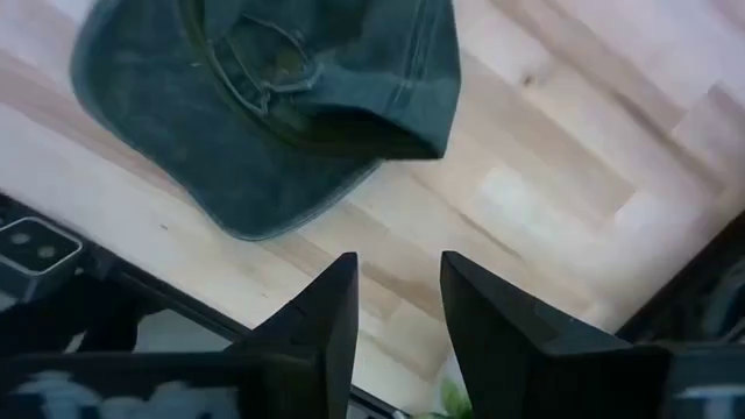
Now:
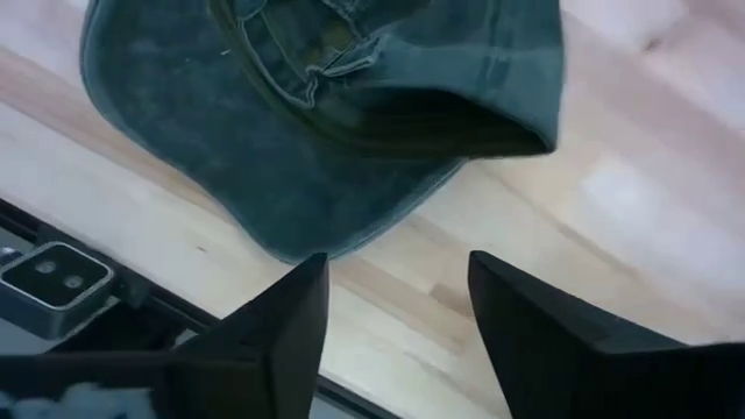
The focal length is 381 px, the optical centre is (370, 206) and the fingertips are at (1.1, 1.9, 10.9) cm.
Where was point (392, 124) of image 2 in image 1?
[326, 129]
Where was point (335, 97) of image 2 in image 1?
[286, 106]
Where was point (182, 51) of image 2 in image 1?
[159, 62]
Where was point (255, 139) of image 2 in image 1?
[217, 135]
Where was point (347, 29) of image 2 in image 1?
[296, 52]
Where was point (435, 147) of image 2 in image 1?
[361, 149]
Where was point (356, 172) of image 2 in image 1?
[298, 166]
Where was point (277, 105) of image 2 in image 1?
[237, 109]
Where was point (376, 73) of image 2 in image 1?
[314, 93]
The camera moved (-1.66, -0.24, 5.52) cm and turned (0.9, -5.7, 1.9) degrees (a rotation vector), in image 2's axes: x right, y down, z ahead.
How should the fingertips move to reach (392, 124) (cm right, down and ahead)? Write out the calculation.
Same point in image 1: (326, 129)
Lens distortion: small
Corrected for the turn = (326, 129) rotated by (-0.9, 5.7, -1.9) degrees = (362, 137)
Disparity in x = 362 − 392 = -30 px
Pixels from centre = 362 − 370 = -8 px
Depth = (focal length × move right − pixels from centre × move ahead) ÷ disparity = (381 × (-1.66) − (-8) × 5.52) ÷ (-30) = (-632.46 − (-44.16)) ÷ (-30) = -588.3 ÷ (-30) = 19.6 cm
Right of the camera = (x − centre x) × depth ÷ focal length = (392 − 370) × 19.6 ÷ 381 = 1.1 cm
Down from the camera = (y − centre y) × depth ÷ focal length = (124 − 206) × 19.6 ÷ 381 = -4.2 cm
Offset = (right, down, depth) − fingertips = (1.1, -4.2, 19.6) − (1.1, 1.9, 10.9) = (0.0, -6.1, 8.7) cm
Between the fingers? no
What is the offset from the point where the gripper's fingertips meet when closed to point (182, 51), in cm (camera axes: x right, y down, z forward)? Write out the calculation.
Same point in image 1: (159, 62)
Lens distortion: small
Corrected for the turn = (159, 62) rotated by (-0.9, 5.7, -1.9) degrees = (203, 82)
Disparity in y = 82 − 51 = 31 px
Pixels from centre = 82 − 206 = -124 px
Depth = (focal length × move down − pixels from centre × move ahead) ÷ disparity = (381 × (-0.24) − (-124) × 5.52) ÷ 31 = (-91.44 − (-684.48)) ÷ 31 = 593.04 ÷ 31 = 19.1 cm
Right of the camera ≈ -9.6 cm
Down from the camera ≈ -7.9 cm
Offset = (right, down, depth) − fingertips = (-9.6, -7.9, 19.1) − (1.1, 1.9, 10.9) = (-10.7, -9.8, 8.2) cm
Between the fingers? no
